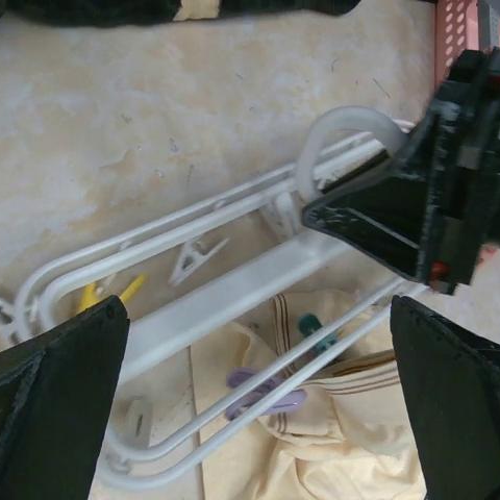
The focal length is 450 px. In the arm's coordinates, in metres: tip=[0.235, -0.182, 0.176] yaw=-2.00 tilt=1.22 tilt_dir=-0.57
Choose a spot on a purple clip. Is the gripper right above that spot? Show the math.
Purple clip: pixel (289, 403)
Spot straight below the gripper: (183, 344)
Offset right in the picture ≈ 0.068 m
Offset up in the picture ≈ -0.031 m
Picture right, in the arm's axes = (cos(yaw), sin(yaw)) = (cos(-2.00), sin(-2.00)) = (-0.416, -0.909)
Picture up, in the arm's axes = (-sin(yaw), cos(yaw)) = (0.909, -0.416)
Move = offset right × picture right + offset up × picture up = 0.068 × (-0.416, -0.909) + (-0.031) × (0.909, -0.416) = (-0.056, -0.049) m
Goal = tip + move = (0.235, -0.182) + (-0.056, -0.049) = (0.179, -0.231) m
Length of the move = √((-0.056)² + (-0.049)²) = 0.074 m
Lined up (within 0.02 m)? 0.074 ≥ 0.02, so no
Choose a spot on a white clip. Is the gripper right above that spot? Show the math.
White clip: pixel (191, 259)
Spot straight below the gripper: (183, 344)
Offset right in the picture ≈ 0.013 m
Offset up in the picture ≈ 0.065 m
Picture right, in the arm's axes = (cos(yaw), sin(yaw)) = (cos(-2.00), sin(-2.00)) = (-0.416, -0.909)
Picture up, in the arm's axes = (-sin(yaw), cos(yaw)) = (0.909, -0.416)
Move = offset right × picture right + offset up × picture up = 0.013 × (-0.416, -0.909) + 0.065 × (0.909, -0.416) = (0.054, -0.039) m
Goal = tip + move = (0.235, -0.182) + (0.054, -0.039) = (0.289, -0.221) m
Length of the move = √(0.054² + (-0.039)²) = 0.067 m
Lined up (within 0.02 m)? 0.067 ≥ 0.02, so no
